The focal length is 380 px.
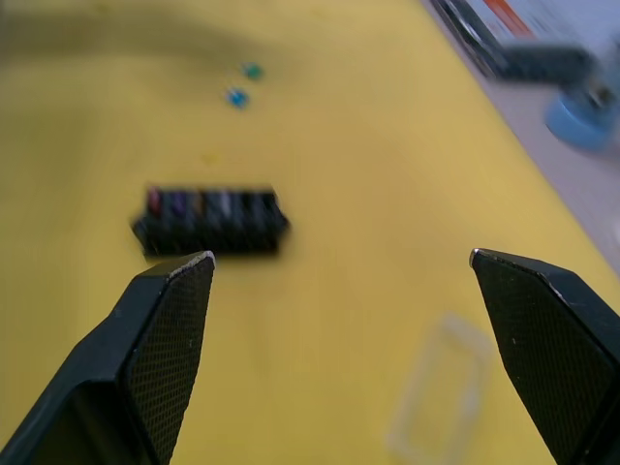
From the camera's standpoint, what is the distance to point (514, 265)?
0.083 metres

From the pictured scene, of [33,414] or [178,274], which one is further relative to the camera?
[178,274]

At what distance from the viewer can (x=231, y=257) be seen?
0.269 m

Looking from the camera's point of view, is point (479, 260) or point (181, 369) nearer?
point (181, 369)

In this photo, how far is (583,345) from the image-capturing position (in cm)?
6.2

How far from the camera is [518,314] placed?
82 millimetres

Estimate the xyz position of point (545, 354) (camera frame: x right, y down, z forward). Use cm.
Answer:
(4.5, 2.3, 7.2)

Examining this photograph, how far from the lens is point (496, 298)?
9.3 cm

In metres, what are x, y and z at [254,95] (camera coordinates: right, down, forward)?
(-0.054, -0.132, 0.368)

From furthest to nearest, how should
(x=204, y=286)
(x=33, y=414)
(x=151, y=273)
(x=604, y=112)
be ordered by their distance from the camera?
(x=604, y=112) > (x=204, y=286) > (x=151, y=273) > (x=33, y=414)

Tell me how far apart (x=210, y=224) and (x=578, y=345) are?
213mm

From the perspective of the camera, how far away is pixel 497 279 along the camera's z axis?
0.092 meters

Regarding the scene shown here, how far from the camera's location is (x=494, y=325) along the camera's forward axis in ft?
0.309

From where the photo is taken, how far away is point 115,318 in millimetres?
64

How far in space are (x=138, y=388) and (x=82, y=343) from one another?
0.038ft

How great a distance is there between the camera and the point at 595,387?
0.060m

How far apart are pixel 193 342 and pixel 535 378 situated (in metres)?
0.072

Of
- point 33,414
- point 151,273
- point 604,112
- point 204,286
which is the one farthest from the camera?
point 604,112

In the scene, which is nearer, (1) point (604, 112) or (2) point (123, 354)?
(2) point (123, 354)

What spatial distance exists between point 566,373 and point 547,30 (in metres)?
0.662

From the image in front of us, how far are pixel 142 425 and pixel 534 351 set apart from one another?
0.074 m

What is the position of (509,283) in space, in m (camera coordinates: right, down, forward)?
(0.045, 0.011, 0.086)

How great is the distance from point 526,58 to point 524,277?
1.820 feet
